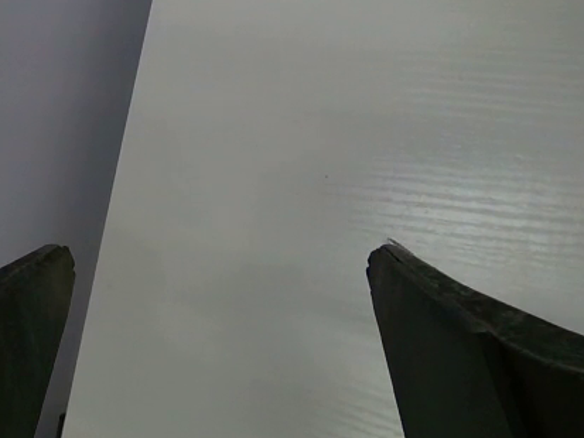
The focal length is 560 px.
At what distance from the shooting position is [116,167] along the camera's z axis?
1.071ft

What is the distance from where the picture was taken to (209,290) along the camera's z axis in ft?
0.908

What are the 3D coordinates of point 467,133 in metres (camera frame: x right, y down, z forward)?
(0.073, -0.036, 0.240)

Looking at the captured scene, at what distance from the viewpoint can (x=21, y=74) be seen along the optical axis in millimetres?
277

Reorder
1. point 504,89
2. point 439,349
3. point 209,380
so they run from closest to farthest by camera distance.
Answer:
point 439,349
point 504,89
point 209,380

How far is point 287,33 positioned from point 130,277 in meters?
0.154

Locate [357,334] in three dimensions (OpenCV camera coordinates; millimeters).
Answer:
(28, 50, 247)

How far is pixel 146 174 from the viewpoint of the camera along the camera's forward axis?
0.984 ft

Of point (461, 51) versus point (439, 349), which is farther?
point (461, 51)

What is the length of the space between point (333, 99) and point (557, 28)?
0.318 feet

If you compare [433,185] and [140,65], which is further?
[140,65]

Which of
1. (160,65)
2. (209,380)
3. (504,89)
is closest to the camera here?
(504,89)

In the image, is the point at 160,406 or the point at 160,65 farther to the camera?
the point at 160,65

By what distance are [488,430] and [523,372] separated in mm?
16

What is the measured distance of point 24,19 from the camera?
273 mm

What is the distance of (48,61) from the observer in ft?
0.955

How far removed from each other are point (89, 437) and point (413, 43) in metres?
0.260

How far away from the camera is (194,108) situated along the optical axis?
293 mm

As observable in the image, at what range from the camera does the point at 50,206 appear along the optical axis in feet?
0.997

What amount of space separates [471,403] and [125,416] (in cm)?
23.9

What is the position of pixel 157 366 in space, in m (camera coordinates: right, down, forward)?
(-0.069, 0.076, 0.283)

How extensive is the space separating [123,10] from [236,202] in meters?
0.148

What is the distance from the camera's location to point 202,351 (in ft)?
0.899
